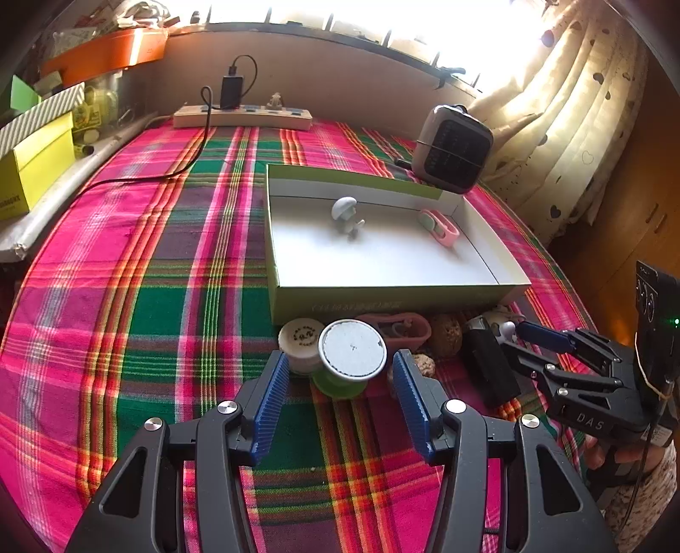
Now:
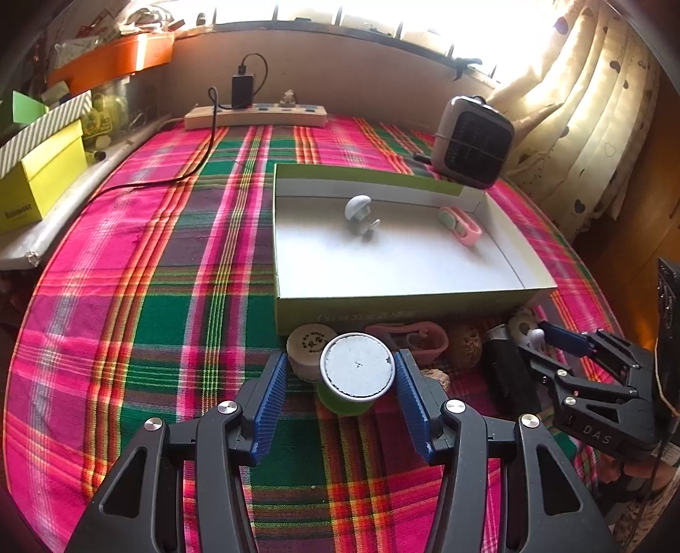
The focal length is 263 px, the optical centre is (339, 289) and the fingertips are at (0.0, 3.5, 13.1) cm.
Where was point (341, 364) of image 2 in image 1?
[338, 347]
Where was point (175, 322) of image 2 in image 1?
[171, 313]
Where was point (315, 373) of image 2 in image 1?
[308, 365]
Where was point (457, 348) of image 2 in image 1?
[439, 337]
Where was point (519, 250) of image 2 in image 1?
[494, 250]
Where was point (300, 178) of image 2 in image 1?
[290, 179]
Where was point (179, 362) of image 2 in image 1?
[177, 352]
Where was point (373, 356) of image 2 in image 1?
[366, 340]
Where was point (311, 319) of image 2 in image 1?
[305, 310]
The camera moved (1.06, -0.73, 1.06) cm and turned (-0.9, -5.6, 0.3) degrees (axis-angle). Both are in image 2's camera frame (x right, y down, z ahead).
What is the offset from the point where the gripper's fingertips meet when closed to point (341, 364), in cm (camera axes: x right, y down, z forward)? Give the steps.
In image 1: (338, 347)
Lens distortion: small
Without the rotation = (338, 347) rotated by (0.9, 5.6, -0.3) degrees = (364, 343)
Shift in x = 364 - 341 = 23 px
Pixels from centre = 364 - 339 = 25 px
Depth = (focal length * move right - pixels from centre * move ahead) / shift = (263 * 1.06 - 25 * 1.06) / 23 = (278.78 - 26.5) / 23 = 252.28 / 23 = 11.0 cm
Right of the camera = (x - centre x) * depth / focal length = (341 - 339) * 11.0 / 263 = 0.1 cm
Down from the camera = (y - centre y) * depth / focal length = (364 - 289) * 11.0 / 263 = 3.1 cm
Offset = (right, down, depth) - fingertips = (0.1, 3.1, 11.0) - (0.0, 3.5, 13.1) = (0.1, -0.4, -2.1) cm
If I closed now, would that point be between the fingertips? yes
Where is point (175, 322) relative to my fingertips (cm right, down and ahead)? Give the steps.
In image 1: (171, 313)
Lens distortion: noticeable, but triangulation still works here
Without the rotation = (171, 313) rotated by (0.9, 5.6, -0.3) degrees = (205, 308)
Shift in x = 205 - 175 = 30 px
Pixels from centre = 205 - 339 = -134 px
Depth = (focal length * move right - pixels from centre * move ahead) / shift = (263 * 1.06 - (-134) * 1.06) / 30 = (278.78 - (-142.04)) / 30 = 420.82 / 30 = 14.0 cm
Right of the camera ≈ -10.3 cm
Down from the camera ≈ 2.1 cm
Offset = (right, down, depth) - fingertips = (-10.3, 2.1, 14.0) - (0.0, 3.5, 13.1) = (-10.3, -1.4, 0.9) cm
If I closed now, would that point be between the fingertips? no
